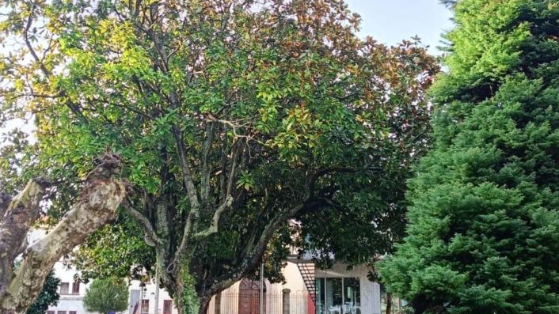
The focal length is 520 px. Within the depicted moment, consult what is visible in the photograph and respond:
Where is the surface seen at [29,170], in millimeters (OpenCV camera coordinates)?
(-5717, 306, 11790)

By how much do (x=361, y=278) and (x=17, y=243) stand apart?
23.3m

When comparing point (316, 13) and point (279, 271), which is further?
point (279, 271)

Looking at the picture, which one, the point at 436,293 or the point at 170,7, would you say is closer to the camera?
the point at 436,293

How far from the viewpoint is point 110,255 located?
16647 millimetres

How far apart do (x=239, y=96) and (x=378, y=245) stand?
5.48 meters

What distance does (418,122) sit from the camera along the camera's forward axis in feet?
41.2

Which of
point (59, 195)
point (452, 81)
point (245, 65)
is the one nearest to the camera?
point (452, 81)

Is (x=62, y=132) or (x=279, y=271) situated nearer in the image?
(x=62, y=132)

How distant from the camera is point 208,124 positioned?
1177 cm

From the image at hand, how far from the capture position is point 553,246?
6.72 meters

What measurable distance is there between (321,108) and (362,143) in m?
1.83

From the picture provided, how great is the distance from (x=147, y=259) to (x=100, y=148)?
8587 mm

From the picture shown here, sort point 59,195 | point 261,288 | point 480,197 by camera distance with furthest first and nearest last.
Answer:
1. point 261,288
2. point 59,195
3. point 480,197

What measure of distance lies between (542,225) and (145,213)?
9059mm

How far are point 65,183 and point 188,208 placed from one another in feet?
9.82

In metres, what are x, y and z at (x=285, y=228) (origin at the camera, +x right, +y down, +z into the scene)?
(0.18, 2.17, 15.87)

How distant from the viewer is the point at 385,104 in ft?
40.1

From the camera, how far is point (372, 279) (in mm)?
13364

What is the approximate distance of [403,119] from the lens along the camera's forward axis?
1275 cm

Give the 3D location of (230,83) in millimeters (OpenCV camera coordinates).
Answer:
(-983, -1450, 10417)

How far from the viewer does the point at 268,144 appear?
34.4ft

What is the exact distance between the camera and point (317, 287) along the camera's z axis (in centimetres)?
2891
